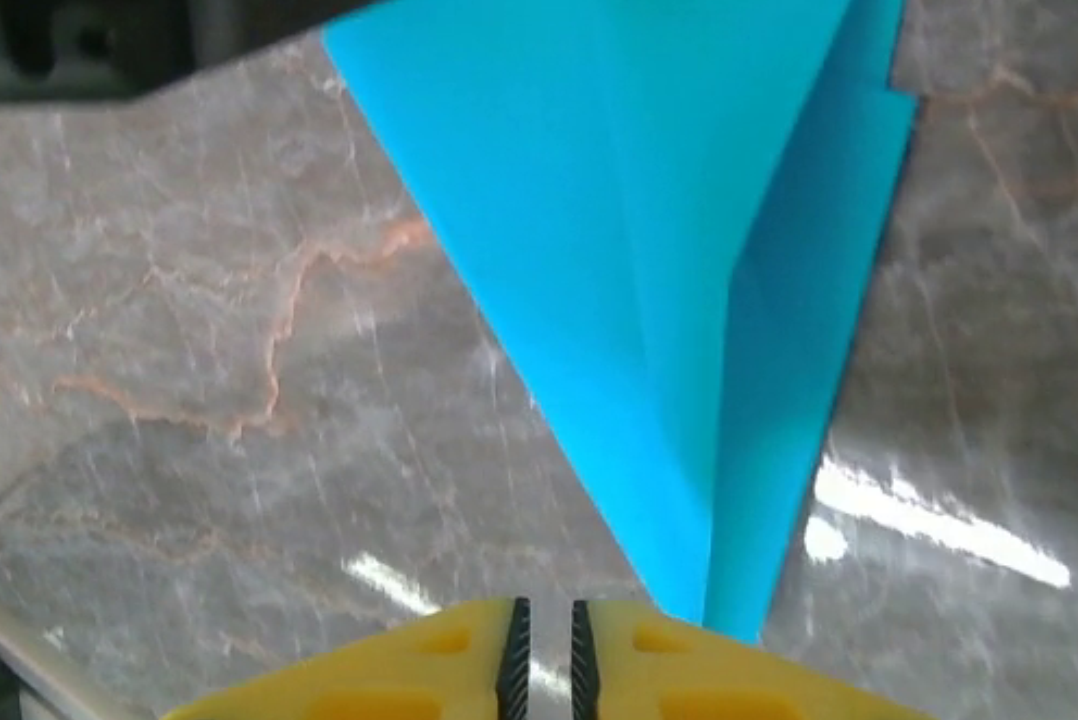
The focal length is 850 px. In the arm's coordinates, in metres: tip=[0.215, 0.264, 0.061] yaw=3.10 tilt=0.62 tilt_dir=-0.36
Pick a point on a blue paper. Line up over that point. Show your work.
Blue paper: at (640, 116)
Where the gripper would land: (718, 481)
Offset right in the picture ≈ -0.014 m
Offset up in the picture ≈ 0.053 m
Picture right, in the arm's axes = (cos(yaw), sin(yaw)) = (cos(3.10), sin(3.10)) = (-0.999, 0.042)
Picture up, in the arm's axes = (-sin(yaw), cos(yaw)) = (-0.042, -0.999)
Move = offset right × picture right + offset up × picture up = -0.014 × (-0.999, 0.042) + 0.053 × (-0.042, -0.999) = (0.012, -0.054) m
Goal = tip + move = (0.215, 0.264) + (0.012, -0.054) = (0.227, 0.210) m
Length of the move = √(0.012² + (-0.054)²) = 0.055 m
Lined up before the move (within 0.02 m)? 0.055 ≥ 0.02, so no
